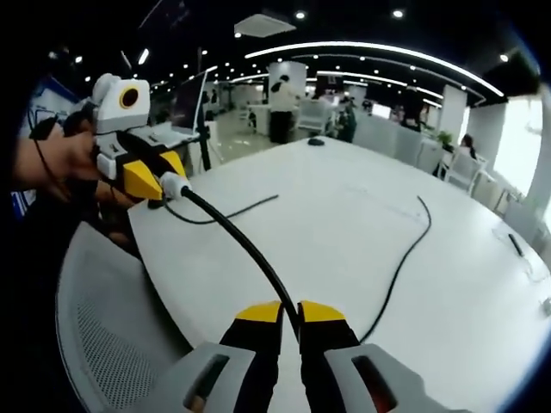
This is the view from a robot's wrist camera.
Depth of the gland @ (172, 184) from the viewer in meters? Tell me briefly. The gland @ (172, 184) sits about 0.13 meters away.
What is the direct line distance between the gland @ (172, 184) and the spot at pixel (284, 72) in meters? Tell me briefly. roughly 5.86 meters
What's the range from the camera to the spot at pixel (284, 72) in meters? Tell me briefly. 4.24 meters from the camera.
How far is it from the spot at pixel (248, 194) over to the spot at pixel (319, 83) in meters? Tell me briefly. Around 3.41 meters, point to point.
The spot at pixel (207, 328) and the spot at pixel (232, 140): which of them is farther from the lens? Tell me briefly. Looks like the spot at pixel (232, 140).
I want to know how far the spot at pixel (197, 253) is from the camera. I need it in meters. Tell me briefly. The spot at pixel (197, 253) sits about 0.33 meters away.
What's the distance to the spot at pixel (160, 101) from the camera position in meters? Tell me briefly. Around 3.53 meters.
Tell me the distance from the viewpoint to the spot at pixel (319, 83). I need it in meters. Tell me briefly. 2.78 meters.
